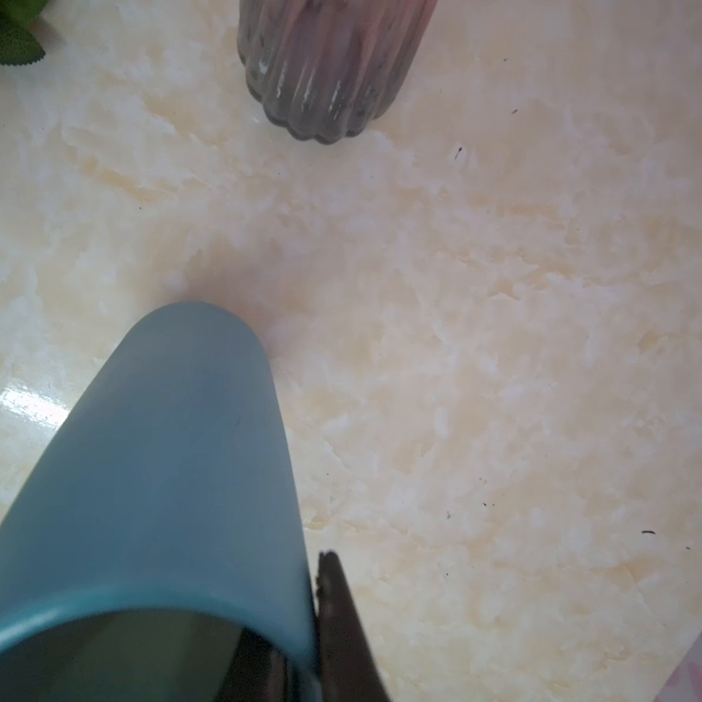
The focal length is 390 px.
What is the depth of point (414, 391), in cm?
31.1
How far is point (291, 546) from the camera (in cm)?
9.3
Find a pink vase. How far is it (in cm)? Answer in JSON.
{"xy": [326, 54], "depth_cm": 17.9}
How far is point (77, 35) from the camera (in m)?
0.241
